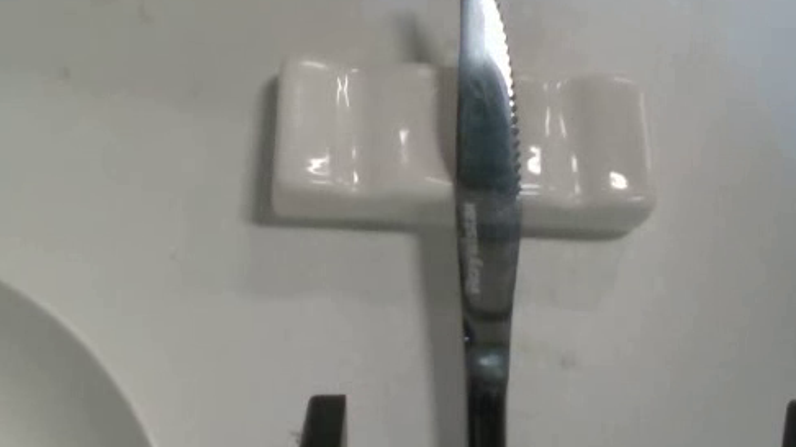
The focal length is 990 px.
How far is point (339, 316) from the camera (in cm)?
27.2
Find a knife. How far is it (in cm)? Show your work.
Position in the image: (485, 136)
Edges: (459, 258), (516, 258)
Span in pixels = 516 − 459 = 57 px
Actual span ≈ 1.5 cm
Distance from the camera = focal length × actual span ÷ span in pixels = 990 × 1.5 ÷ 57 = 26.1 cm
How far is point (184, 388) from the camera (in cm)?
26.2
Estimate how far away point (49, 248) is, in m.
0.265
